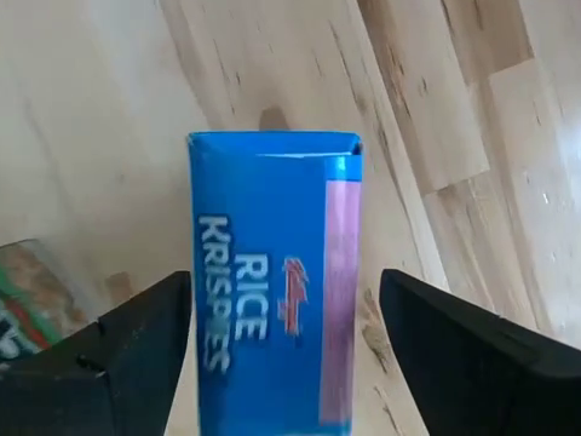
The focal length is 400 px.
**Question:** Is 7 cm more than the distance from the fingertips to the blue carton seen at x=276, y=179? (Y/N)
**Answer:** Y

